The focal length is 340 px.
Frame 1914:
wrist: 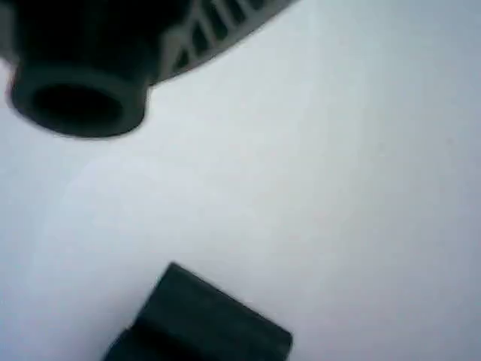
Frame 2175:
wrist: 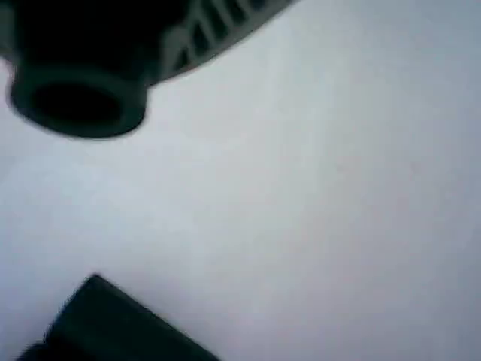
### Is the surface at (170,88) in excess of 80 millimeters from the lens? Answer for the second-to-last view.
yes

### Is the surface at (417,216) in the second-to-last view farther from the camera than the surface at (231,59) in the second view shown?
yes

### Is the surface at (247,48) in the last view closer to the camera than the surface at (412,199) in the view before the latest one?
yes

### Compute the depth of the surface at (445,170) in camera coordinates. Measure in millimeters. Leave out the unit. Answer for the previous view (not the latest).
211

